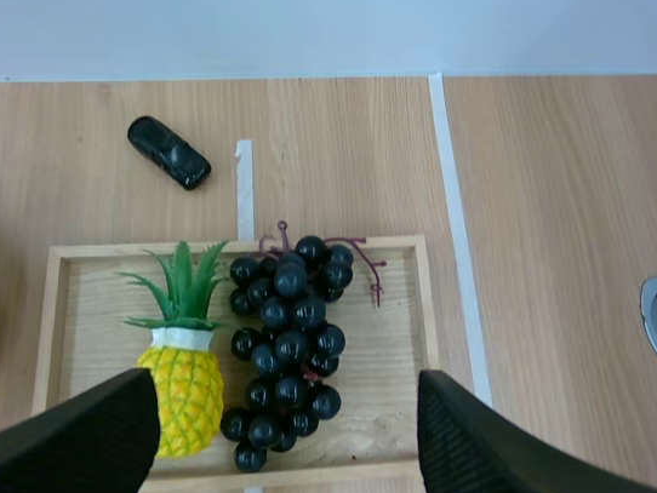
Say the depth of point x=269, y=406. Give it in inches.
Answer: Approximately 11.1in
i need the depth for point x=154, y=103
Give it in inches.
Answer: Approximately 15.2in
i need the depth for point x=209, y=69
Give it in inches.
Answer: Approximately 15.3in
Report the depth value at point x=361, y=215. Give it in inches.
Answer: Approximately 14.5in
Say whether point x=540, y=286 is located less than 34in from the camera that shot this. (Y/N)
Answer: Y
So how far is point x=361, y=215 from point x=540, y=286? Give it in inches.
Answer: Approximately 5.8in
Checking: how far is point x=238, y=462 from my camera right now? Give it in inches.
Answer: Approximately 11.3in
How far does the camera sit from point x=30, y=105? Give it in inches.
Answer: Approximately 15.0in
